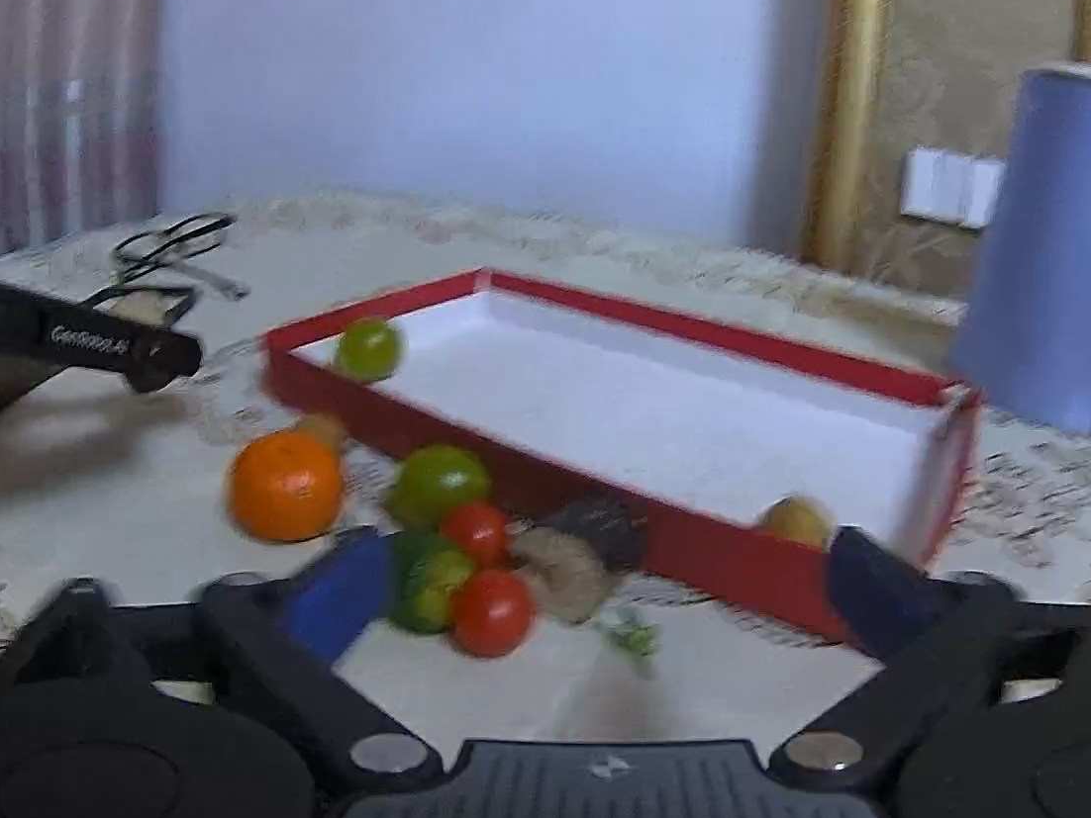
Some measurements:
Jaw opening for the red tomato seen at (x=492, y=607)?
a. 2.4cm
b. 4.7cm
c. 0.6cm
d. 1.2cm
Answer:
a. 2.4cm
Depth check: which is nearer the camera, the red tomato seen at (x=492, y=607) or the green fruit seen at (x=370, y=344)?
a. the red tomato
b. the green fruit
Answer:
a. the red tomato
